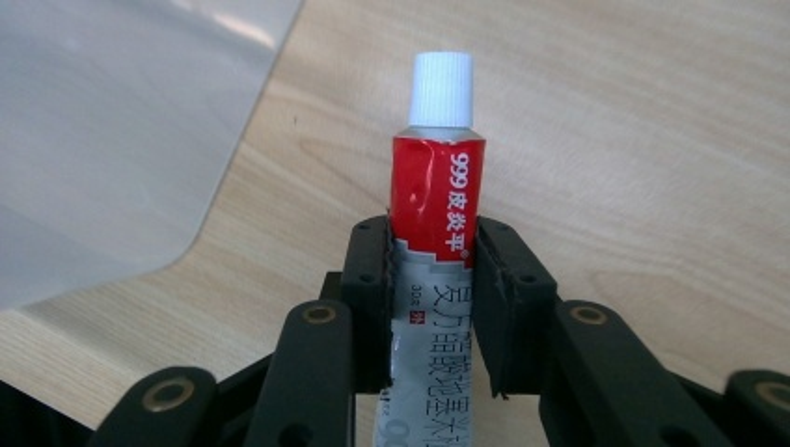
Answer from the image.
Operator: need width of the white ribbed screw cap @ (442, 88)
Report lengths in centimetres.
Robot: 1.4cm
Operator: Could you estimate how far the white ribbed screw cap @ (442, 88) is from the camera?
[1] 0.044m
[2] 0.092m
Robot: [2]
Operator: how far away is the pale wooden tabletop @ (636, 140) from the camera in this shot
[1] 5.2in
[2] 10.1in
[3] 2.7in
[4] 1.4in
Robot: [1]
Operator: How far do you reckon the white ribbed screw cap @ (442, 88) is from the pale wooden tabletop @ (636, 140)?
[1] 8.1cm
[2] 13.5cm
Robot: [1]
